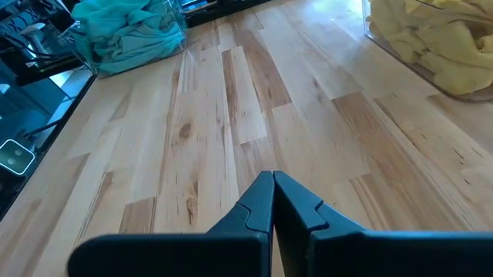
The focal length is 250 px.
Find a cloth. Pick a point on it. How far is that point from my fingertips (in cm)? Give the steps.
Where the fingertips would meet: at (276, 182), depth ≈ 10.9 cm
Cloth: at (129, 34), depth ≈ 51.6 cm
Forward = object depth − fingertip depth = 51.6 − 10.9 = 40.7 cm
Right of the fingertips ≈ -26.6 cm
Down from the fingertips ≈ -23.7 cm
Distance = √(forward² + right² + down²) = √(40.7² + (-26.6)² + (-23.7)²) = 54.1 cm
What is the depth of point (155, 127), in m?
0.378
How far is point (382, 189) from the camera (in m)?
0.216
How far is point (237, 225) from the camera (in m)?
0.062
